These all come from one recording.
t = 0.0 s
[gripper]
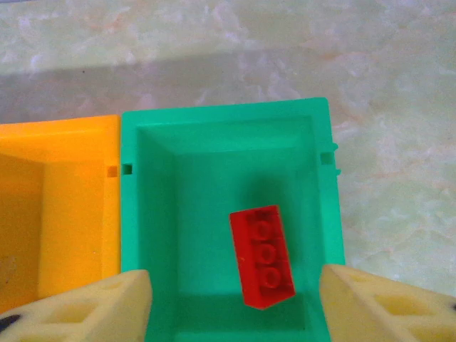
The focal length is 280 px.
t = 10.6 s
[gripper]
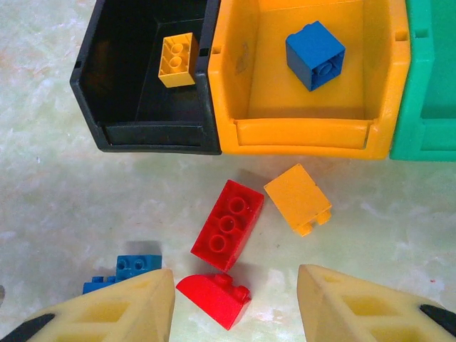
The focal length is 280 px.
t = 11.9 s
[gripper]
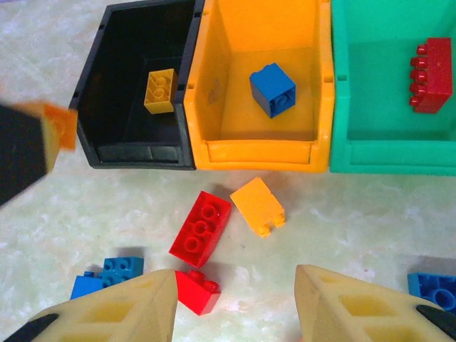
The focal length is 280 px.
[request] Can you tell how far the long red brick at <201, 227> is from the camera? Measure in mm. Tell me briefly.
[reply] Looks like 259 millimetres.
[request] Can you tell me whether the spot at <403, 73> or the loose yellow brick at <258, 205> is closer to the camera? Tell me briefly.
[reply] The loose yellow brick at <258, 205> is nearer the lens.
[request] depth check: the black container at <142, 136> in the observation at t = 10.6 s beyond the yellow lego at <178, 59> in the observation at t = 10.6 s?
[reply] No
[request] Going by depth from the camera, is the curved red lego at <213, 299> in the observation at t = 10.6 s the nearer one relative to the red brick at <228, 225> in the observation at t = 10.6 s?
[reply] Yes
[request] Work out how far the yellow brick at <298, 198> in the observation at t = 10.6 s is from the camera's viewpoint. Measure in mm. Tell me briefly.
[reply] Estimated at 195 millimetres.
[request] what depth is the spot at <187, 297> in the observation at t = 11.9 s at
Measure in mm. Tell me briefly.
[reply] The spot at <187, 297> in the observation at t = 11.9 s sits about 223 millimetres away.
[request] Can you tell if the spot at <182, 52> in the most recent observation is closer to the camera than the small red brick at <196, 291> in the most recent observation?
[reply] No
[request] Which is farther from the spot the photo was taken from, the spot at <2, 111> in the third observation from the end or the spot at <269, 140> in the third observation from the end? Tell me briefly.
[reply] Farther: the spot at <2, 111> in the third observation from the end
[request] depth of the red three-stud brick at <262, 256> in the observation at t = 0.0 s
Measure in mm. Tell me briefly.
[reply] It's roughly 184 millimetres from the lens.
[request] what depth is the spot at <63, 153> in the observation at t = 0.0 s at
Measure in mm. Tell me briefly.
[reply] 213 millimetres or so.
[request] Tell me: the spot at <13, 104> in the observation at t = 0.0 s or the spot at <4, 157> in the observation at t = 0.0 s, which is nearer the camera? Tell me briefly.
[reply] The spot at <4, 157> in the observation at t = 0.0 s is nearer the lens.
